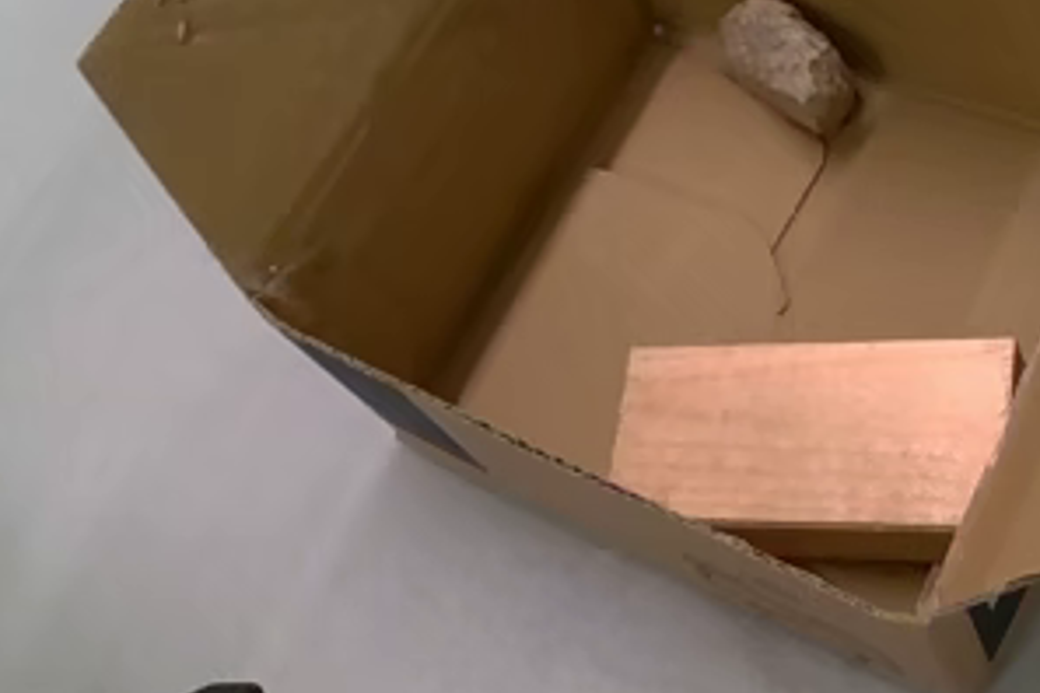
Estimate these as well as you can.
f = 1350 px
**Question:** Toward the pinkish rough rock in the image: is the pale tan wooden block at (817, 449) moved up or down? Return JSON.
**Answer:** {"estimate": "up"}

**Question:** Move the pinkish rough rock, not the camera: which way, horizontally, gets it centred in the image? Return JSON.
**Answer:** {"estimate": "left"}

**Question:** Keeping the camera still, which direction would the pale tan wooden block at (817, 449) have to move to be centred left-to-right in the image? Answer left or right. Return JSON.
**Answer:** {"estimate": "left"}

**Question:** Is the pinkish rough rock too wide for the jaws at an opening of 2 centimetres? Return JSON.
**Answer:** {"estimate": true}

